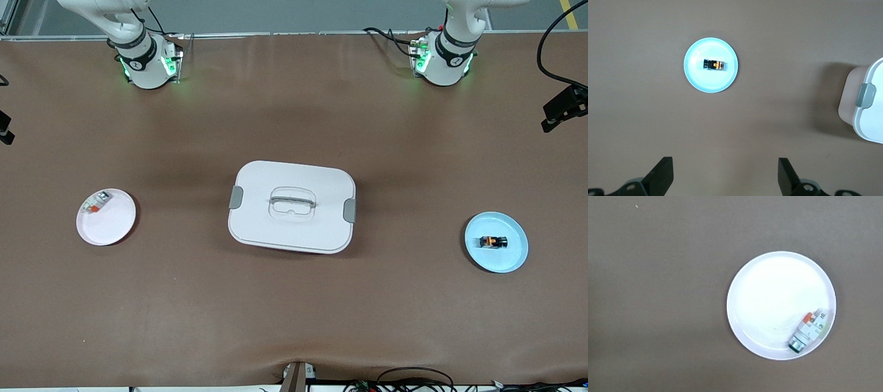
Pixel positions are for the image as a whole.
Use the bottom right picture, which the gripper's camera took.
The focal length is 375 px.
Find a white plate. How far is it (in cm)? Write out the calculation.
Location: (764, 301)
Edge pixels: (726, 305), (835, 305)
Span in the image = 835 − 726 = 109 px
True span ≈ 18.6 cm
Depth = focal length × true span / span in the image = 375 × 18.6 / 109 = 64.0 cm
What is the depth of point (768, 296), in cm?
64.1
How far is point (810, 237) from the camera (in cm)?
64.5
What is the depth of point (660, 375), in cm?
64.1
